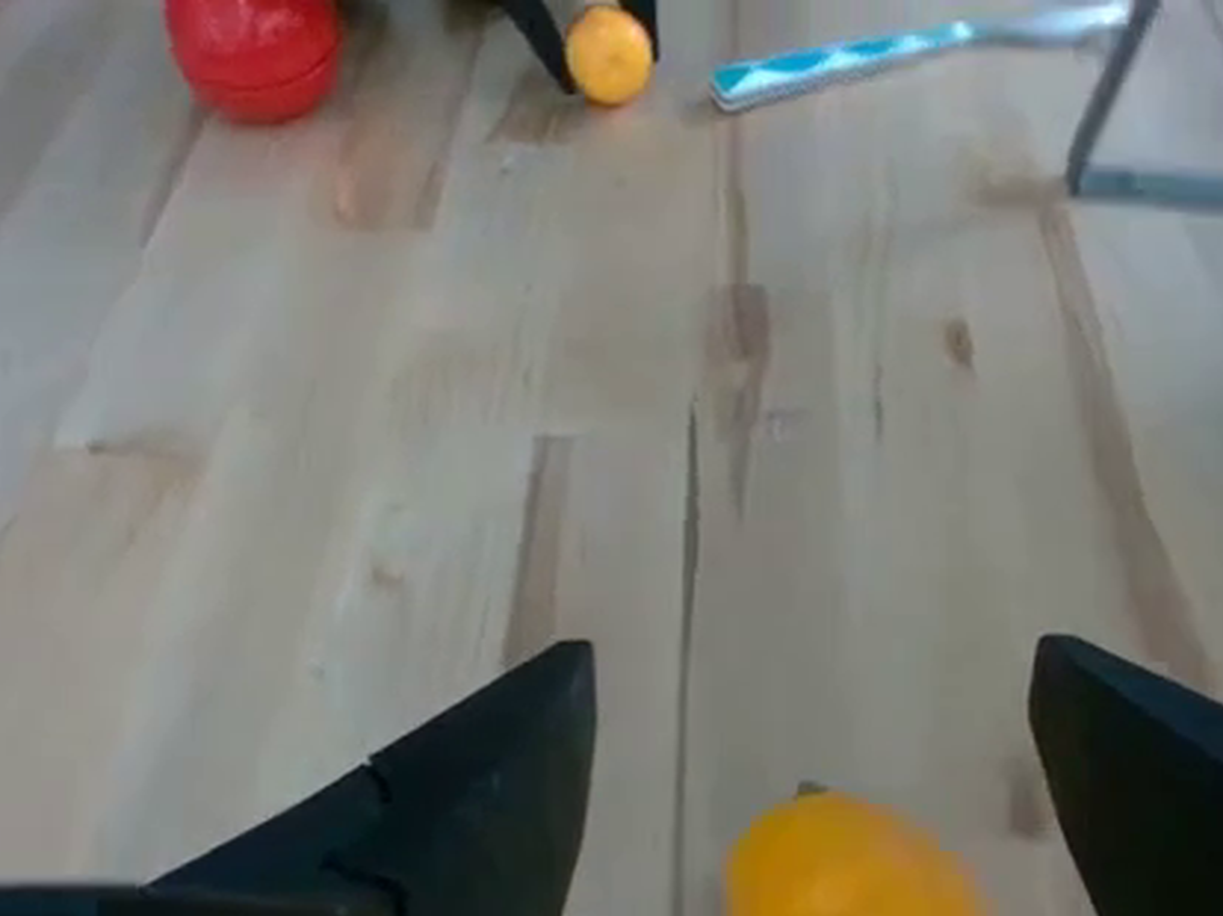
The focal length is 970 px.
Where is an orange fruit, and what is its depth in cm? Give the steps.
Location: (621, 78)
Opposite edges: (568, 54), (651, 54)
Apparent span = 651 - 568 = 83 px
True span: about 2.9 cm
Depth = focal length * true span / apparent span = 970 * 2.9 / 83 = 33.9 cm
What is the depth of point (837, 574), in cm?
25.7
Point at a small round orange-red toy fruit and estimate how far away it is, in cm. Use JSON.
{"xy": [234, 69], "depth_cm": 31.3}
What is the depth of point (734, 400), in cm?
28.5
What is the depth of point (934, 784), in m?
0.228
